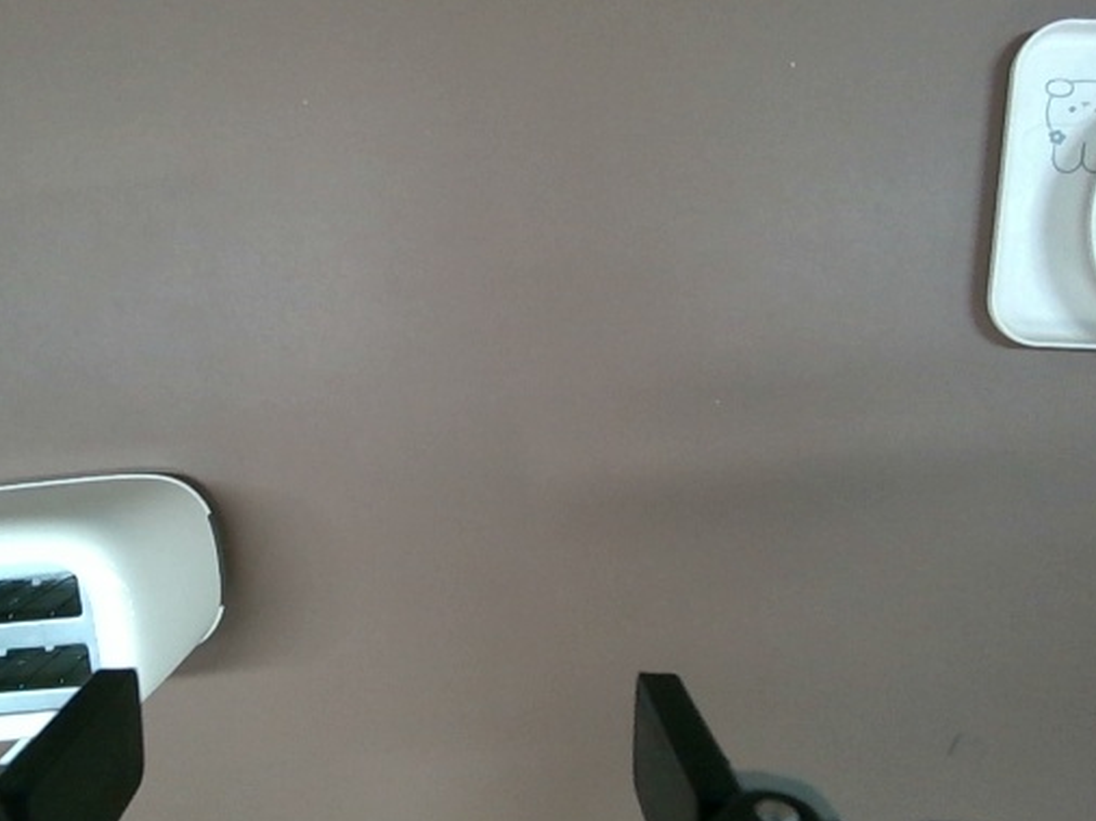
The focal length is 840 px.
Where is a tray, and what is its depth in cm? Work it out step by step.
Position in the image: (1040, 202)
Edge pixels: (1057, 22), (1057, 347)
Span in the image = 347 - 22 = 325 px
Physical span ≈ 22.4 cm
Depth = focal length * physical span / span in the image = 840 * 22.4 / 325 = 57.9 cm
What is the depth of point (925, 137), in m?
0.588
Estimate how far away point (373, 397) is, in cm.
61.9
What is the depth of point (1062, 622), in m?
0.610
